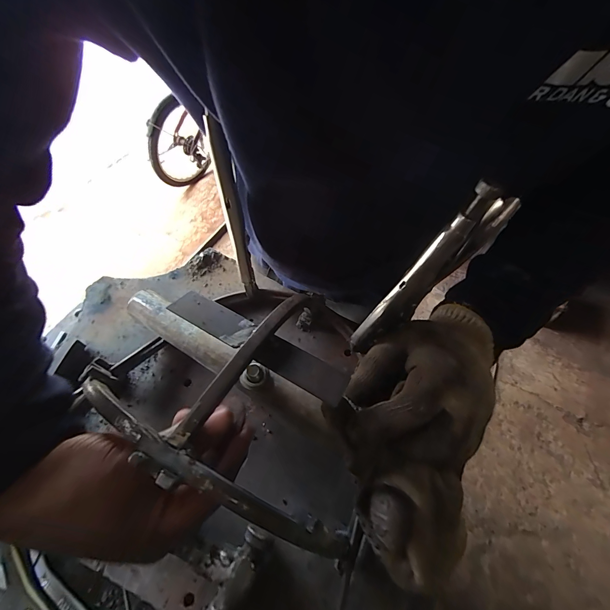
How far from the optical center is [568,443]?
3.417 feet

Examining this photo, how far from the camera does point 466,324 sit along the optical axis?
0.266 meters

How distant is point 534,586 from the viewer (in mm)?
866

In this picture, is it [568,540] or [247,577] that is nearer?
[247,577]

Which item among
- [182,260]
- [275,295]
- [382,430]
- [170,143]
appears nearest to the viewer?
[382,430]

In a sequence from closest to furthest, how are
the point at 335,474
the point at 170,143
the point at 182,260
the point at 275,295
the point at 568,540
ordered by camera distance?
the point at 335,474 → the point at 275,295 → the point at 568,540 → the point at 182,260 → the point at 170,143

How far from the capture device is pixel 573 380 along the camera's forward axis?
3.841 ft

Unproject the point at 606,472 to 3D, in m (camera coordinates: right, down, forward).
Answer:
(0.982, 0.546, 1.004)

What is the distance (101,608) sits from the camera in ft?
0.780

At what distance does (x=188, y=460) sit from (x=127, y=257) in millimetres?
1554

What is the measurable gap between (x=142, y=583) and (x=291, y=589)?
11.1cm

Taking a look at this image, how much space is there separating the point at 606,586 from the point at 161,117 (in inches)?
92.49

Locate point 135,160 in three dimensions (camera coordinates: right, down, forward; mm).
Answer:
(-797, -679, 1455)

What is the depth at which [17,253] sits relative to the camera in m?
0.210

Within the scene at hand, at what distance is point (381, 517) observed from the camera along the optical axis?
176mm

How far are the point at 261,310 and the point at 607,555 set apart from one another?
1304mm

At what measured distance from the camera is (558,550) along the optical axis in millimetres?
899

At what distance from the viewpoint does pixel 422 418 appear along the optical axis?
0.196m

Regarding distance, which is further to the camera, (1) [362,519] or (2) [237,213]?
(2) [237,213]

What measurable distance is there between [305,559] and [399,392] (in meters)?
0.150

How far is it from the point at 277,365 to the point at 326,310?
0.131 meters

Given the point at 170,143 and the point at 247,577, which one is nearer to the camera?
the point at 247,577

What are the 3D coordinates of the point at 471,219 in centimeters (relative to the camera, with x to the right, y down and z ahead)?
(9.5, -4.8, 17.5)
